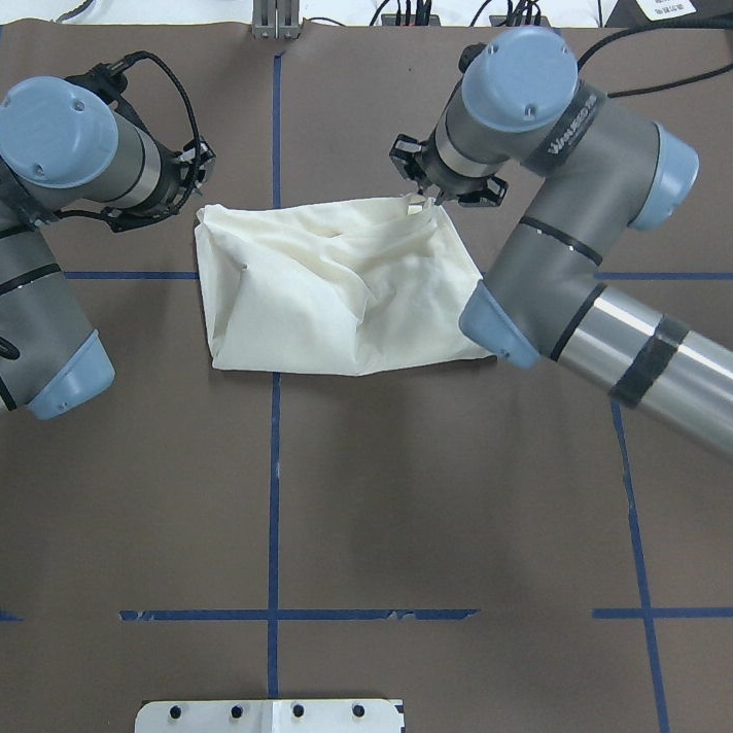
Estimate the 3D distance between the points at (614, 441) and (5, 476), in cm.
69.0
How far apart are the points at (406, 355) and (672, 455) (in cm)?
32.3
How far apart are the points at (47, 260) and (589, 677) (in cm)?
66.2
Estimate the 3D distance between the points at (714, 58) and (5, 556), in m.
1.138
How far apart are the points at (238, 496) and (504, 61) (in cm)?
50.7
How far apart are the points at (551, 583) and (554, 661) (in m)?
0.078
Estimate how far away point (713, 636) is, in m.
0.758
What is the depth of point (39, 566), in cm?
76.8
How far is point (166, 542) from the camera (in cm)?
78.5
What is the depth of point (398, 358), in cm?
83.5
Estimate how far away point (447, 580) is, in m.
0.770
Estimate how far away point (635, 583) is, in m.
0.773
